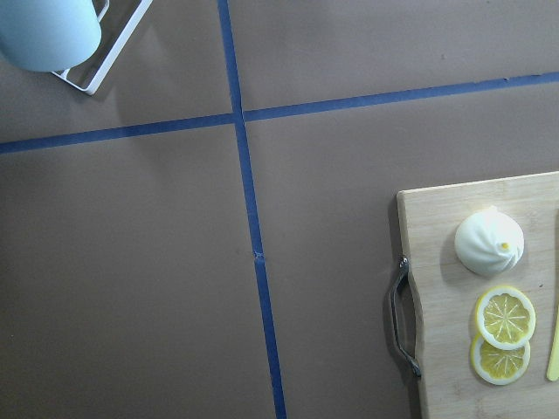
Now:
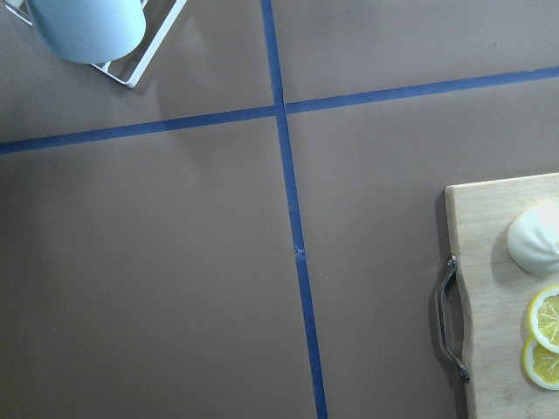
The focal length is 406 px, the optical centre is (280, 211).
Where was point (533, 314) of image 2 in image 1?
[479, 313]
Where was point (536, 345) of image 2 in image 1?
[483, 342]
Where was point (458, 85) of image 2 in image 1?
[408, 95]
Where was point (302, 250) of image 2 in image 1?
[261, 253]
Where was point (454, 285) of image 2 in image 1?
[407, 286]
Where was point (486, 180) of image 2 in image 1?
[436, 185]
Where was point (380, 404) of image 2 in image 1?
[337, 402]
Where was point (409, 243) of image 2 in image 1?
[363, 246]
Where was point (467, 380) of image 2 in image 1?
[419, 377]
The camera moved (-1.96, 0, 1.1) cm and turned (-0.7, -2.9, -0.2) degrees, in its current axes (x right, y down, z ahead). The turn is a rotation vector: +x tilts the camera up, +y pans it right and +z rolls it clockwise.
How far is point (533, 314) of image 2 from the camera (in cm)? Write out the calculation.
In image 1: (479, 313)
Lens distortion: small
With the camera's turn undone = (479, 313) rotated by (0.7, 2.9, 0.2) degrees = (504, 311)
Shift in x = 504 - 533 = -29 px
Pixels from centre = 504 - 280 = 224 px
Depth = (focal length * move right - pixels from centre * move ahead) / shift = (406 * (-1.96) - 224 * 1.1) / (-29) = (-795.76 - 246.4) / (-29) = -1042.16 / (-29) = 35.9 cm
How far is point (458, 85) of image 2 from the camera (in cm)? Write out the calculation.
In image 1: (408, 95)
Lens distortion: small
With the camera's turn undone = (408, 95) rotated by (0.7, 2.9, 0.2) degrees = (432, 88)
Shift in x = 432 - 458 = -26 px
Pixels from centre = 432 - 280 = 152 px
Depth = (focal length * move right - pixels from centre * move ahead) / shift = (406 * (-1.96) - 152 * 1.1) / (-26) = (-795.76 - 167.2) / (-26) = -962.96 / (-26) = 37.0 cm
